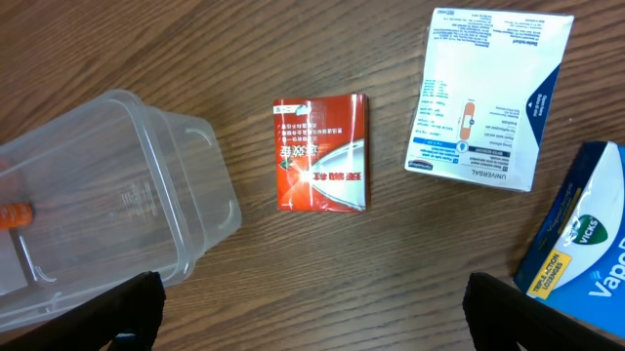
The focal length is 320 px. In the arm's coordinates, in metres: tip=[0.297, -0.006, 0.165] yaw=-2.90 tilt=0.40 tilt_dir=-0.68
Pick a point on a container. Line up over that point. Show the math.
Container: at (118, 172)
Going straight down, the gripper lands at: (359, 200)
Gap right in the picture ≈ -0.256 m
Gap up in the picture ≈ 0.011 m
Picture right, in the arm's axes = (cos(yaw), sin(yaw)) = (cos(-2.90), sin(-2.90)) = (-0.971, -0.239)
Picture up, in the arm's axes = (-sin(yaw), cos(yaw)) = (0.239, -0.971)
Move = gap right × picture right + gap up × picture up = -0.256 × (-0.971, -0.239) + 0.011 × (0.239, -0.971) = (0.251, 0.051) m
Goal = tip + move = (0.297, -0.006) + (0.251, 0.051) = (0.548, 0.045) m
Length of the move = √(0.251² + 0.051²) = 0.256 m
Lined up before the move (within 0.02 m)? 0.256 ≥ 0.02, so no
